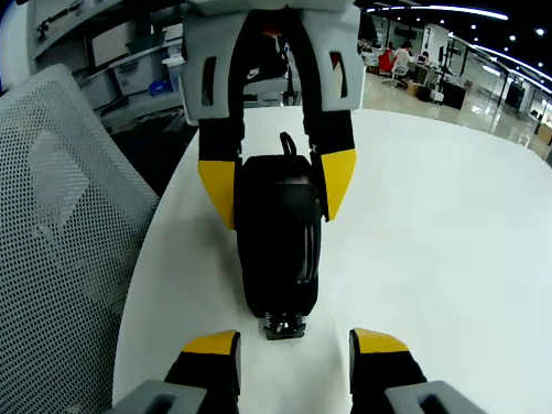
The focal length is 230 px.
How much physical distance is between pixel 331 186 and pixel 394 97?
13.291 feet

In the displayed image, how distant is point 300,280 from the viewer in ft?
0.380

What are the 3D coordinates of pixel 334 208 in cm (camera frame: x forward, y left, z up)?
(13.9, -3.6, -0.1)

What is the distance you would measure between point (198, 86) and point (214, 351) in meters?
0.123

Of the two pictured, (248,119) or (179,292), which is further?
(248,119)

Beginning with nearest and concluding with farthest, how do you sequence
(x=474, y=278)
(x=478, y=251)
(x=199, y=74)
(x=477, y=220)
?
(x=199, y=74) < (x=474, y=278) < (x=478, y=251) < (x=477, y=220)

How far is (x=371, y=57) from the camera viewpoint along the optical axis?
423.7 cm

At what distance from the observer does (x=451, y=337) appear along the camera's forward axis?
11.6 cm

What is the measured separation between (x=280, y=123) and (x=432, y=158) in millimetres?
261

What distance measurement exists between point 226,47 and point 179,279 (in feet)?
0.535

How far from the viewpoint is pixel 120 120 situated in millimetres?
880

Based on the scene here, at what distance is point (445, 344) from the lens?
0.113m

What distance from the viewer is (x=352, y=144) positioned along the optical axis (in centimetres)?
12.3

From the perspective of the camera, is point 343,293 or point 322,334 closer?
point 322,334

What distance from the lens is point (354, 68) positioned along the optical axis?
0.339ft

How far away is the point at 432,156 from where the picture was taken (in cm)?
31.0

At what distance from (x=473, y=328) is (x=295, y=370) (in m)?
0.145

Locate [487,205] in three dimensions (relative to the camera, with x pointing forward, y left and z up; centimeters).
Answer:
(22.3, -29.0, 0.9)

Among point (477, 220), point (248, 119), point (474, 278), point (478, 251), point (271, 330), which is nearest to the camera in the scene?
point (271, 330)

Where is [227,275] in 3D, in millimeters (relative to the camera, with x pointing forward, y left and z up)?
(171, 38, -52)

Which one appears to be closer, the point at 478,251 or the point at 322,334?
the point at 322,334

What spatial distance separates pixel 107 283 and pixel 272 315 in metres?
0.155

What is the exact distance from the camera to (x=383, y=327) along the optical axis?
133 mm
